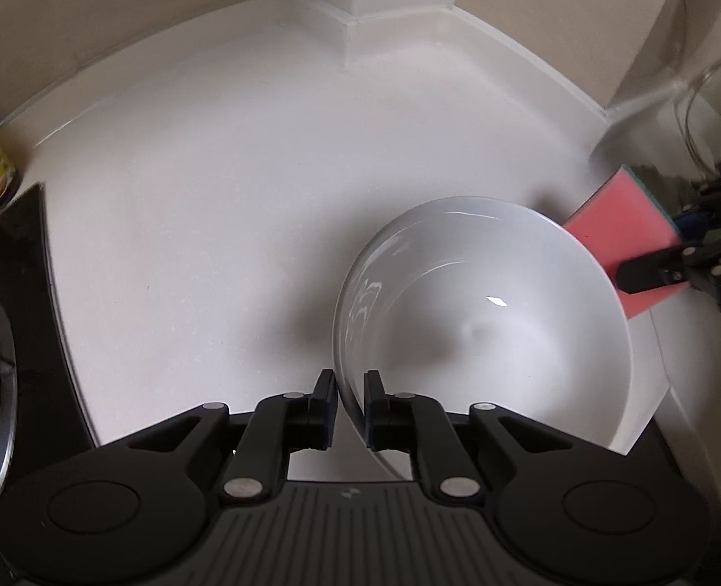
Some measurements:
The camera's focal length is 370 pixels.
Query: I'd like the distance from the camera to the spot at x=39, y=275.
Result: About 22.0 centimetres.
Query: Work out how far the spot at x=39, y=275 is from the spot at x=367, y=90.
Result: About 35.2 centimetres.
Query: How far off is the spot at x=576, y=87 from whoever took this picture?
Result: About 29.1 centimetres.
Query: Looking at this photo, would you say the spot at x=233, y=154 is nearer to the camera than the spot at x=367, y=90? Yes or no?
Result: Yes.
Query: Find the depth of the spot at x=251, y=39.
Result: About 36.6 centimetres.
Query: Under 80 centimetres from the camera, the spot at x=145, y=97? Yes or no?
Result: Yes.
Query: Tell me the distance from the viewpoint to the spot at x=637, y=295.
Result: About 17.8 centimetres.
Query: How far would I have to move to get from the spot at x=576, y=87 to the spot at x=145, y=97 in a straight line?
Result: About 46.7 centimetres.
